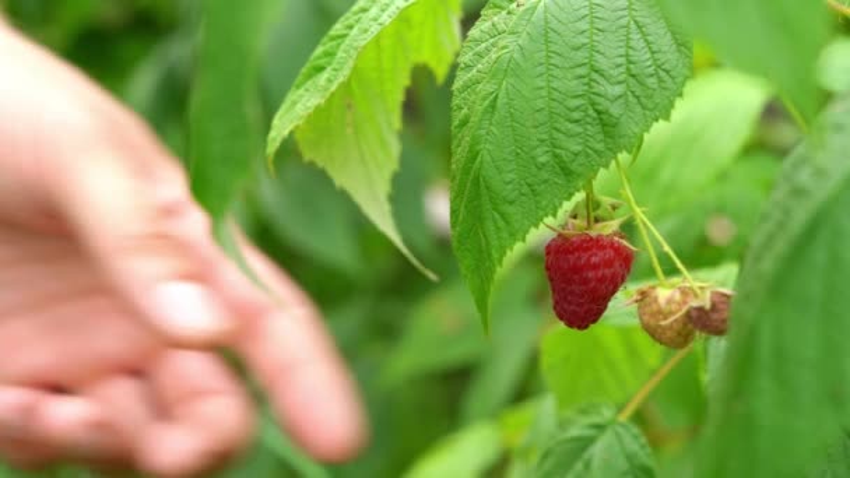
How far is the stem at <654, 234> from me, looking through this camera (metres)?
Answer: about 0.382m
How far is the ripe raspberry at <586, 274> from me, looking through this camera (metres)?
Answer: about 0.381m
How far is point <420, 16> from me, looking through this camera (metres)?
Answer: about 0.408m
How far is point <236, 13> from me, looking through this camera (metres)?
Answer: about 0.318m
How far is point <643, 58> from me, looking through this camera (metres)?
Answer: about 0.362m
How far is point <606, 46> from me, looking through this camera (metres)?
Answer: about 0.364m
